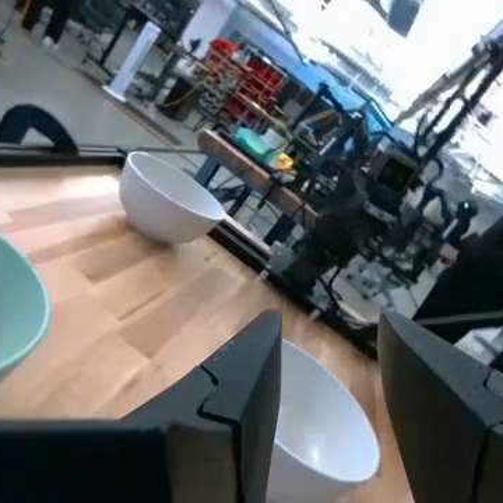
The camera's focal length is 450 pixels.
* **the white bowl at pixel <173, 210> breadth:** 128 millimetres
* **depth reading for the white bowl at pixel <173, 210>:** 565 millimetres
